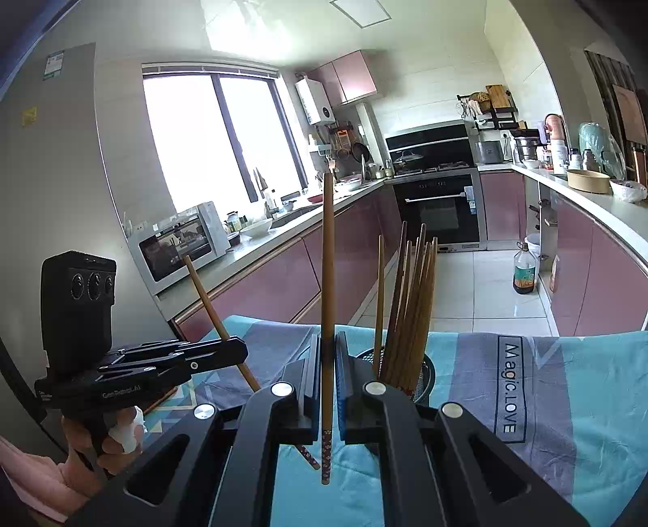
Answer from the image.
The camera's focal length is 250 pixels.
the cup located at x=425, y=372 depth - 206 mm.
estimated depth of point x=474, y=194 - 1769 mm.
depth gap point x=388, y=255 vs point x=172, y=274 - 1380 mm.
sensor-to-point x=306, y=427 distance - 65 mm.
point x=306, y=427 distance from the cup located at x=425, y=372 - 176 mm.
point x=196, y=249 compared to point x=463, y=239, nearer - Point x=196, y=249.
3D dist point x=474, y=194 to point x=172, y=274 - 2202 mm.
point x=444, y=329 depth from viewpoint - 1332 mm.
